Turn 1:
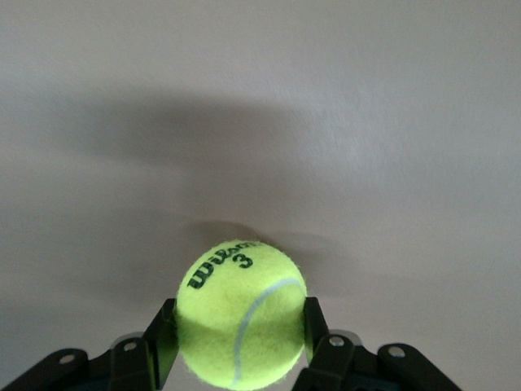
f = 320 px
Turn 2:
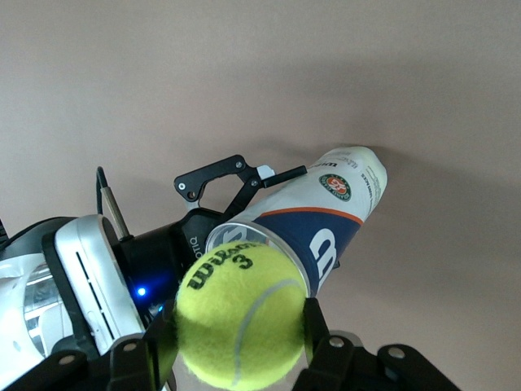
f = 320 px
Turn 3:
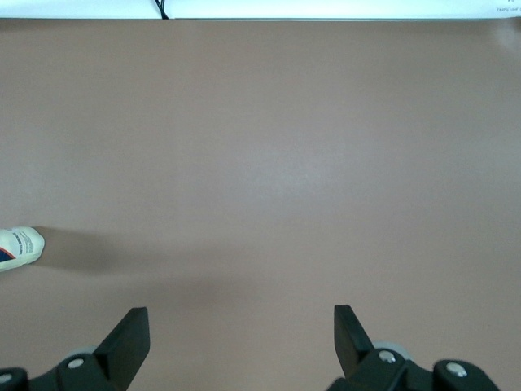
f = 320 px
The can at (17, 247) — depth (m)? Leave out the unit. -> 0.532
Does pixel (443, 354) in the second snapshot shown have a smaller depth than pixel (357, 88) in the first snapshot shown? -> no
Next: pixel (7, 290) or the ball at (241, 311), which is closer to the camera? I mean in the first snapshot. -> ball at (241, 311)
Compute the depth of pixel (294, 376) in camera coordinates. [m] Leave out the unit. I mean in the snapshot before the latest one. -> 0.546
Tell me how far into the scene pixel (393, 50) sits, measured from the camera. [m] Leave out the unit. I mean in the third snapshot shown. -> 0.651
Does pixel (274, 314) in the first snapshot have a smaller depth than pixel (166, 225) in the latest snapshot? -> yes
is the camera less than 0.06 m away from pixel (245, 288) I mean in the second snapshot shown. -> no
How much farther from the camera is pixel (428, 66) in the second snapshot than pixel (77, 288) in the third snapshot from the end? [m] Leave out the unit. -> 0.100
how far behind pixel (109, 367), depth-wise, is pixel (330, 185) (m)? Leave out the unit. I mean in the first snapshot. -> 0.065
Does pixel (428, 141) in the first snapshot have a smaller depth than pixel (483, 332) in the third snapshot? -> yes
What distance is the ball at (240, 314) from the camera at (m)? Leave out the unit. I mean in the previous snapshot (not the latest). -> 0.125
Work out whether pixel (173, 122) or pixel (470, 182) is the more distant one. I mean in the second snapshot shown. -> pixel (173, 122)
